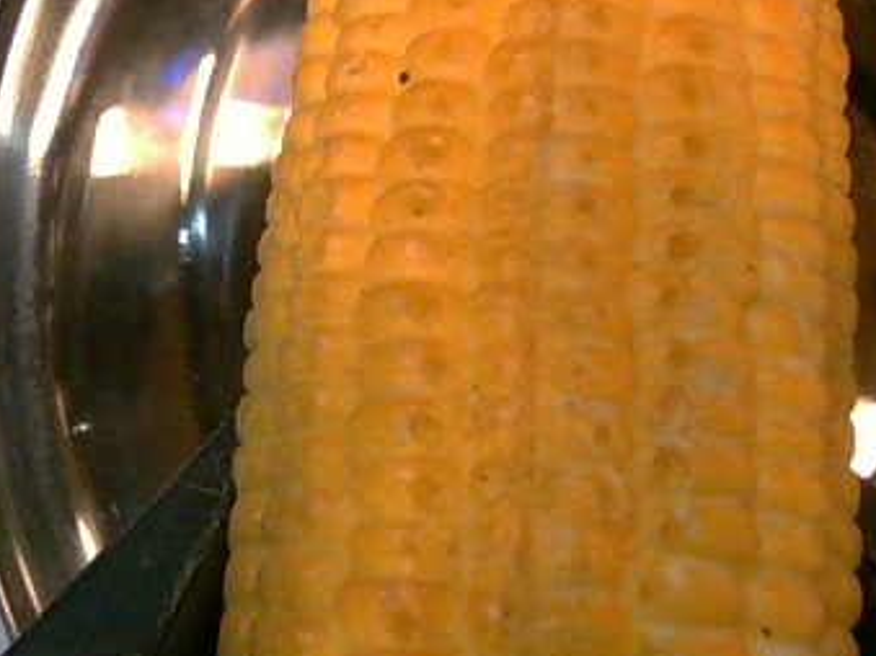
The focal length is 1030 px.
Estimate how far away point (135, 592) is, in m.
0.069
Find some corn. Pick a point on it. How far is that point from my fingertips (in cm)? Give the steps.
Where the fingertips would meet: pixel (507, 442), depth ≈ 10.0 cm
Corn: pixel (543, 572), depth ≈ 6.4 cm
Forward = object depth - fingertip depth = 6.4 - 10.0 = -3.6 cm
Right of the fingertips ≈ -0.1 cm
Down from the fingertips ≈ 0.0 cm
Straight-line distance = sqrt(forward^2 + right^2 + down^2) = sqrt((-3.6)^2 + (-0.1)^2 + 0.0^2) = 3.6 cm
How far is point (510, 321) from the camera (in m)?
0.068
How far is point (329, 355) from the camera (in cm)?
7.2
